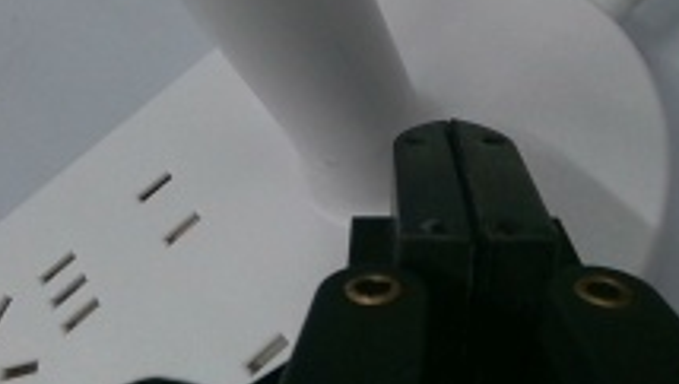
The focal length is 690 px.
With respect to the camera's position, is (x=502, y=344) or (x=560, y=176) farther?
(x=560, y=176)

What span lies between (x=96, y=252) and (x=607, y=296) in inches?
4.06

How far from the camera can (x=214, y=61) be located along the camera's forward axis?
0.504ft

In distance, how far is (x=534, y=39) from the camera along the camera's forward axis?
0.128 meters

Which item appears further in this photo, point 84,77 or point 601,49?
point 84,77

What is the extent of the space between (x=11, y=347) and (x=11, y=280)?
0.047ft

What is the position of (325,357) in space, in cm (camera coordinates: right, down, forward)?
(-0.1, 1.4, 6.1)

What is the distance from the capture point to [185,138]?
0.480ft

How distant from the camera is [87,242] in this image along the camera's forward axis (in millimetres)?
142

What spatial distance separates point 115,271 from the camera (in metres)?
0.137

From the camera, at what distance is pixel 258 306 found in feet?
0.402

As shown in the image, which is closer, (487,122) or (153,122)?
(487,122)

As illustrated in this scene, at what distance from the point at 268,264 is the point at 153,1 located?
126 mm

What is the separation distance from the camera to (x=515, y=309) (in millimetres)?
74

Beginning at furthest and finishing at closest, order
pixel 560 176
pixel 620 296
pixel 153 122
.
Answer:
pixel 153 122
pixel 560 176
pixel 620 296

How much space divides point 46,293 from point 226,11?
8.3 centimetres

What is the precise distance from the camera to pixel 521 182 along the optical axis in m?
0.082

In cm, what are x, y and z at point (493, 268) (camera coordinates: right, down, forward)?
(1.6, 0.8, 7.2)

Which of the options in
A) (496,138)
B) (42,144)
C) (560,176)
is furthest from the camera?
(42,144)

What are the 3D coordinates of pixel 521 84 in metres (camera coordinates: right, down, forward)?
(0.034, -0.020, 0.124)

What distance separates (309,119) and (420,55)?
5.4 cm

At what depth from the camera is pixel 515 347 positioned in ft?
0.246

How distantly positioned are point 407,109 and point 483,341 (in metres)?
0.033
